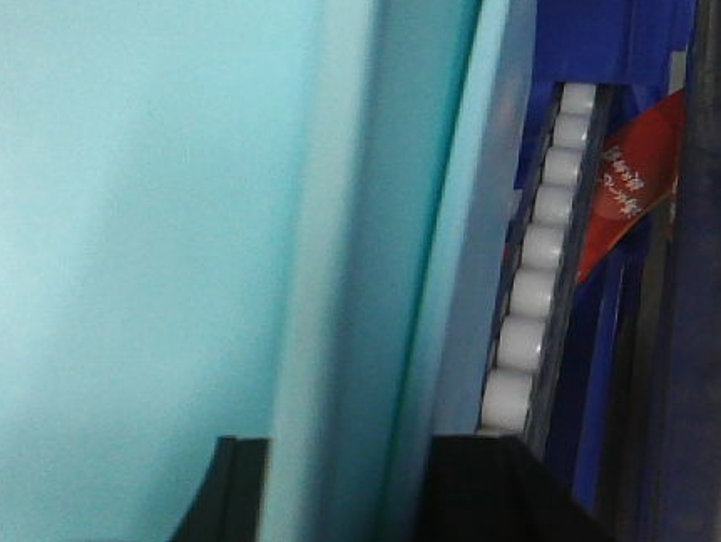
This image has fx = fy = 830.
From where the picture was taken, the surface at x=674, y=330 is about 373 mm away.
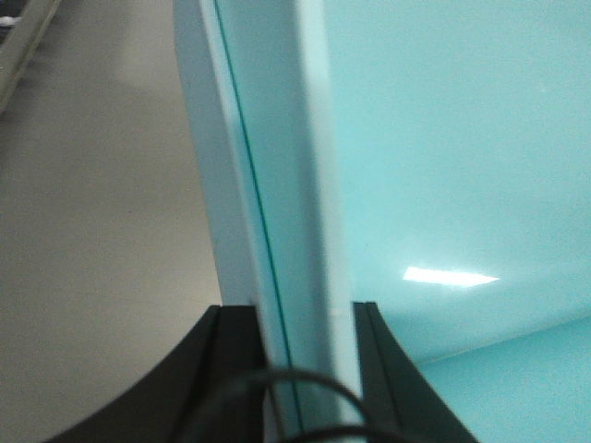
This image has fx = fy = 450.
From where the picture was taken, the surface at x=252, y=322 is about 93 mm away.
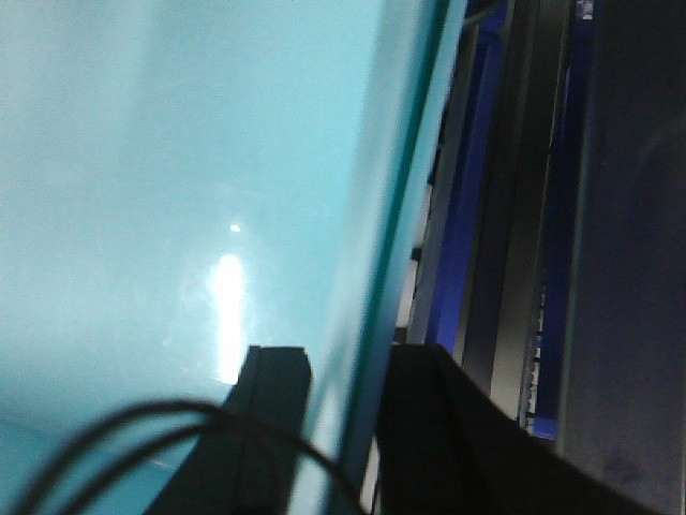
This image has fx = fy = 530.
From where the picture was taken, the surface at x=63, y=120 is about 219 mm away.
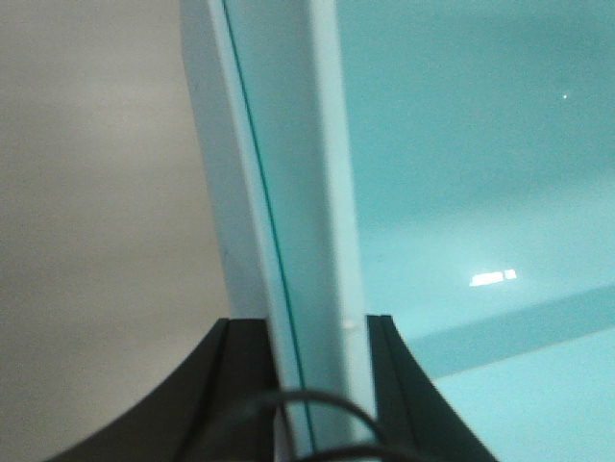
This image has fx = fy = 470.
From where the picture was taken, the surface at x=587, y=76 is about 229 mm away.
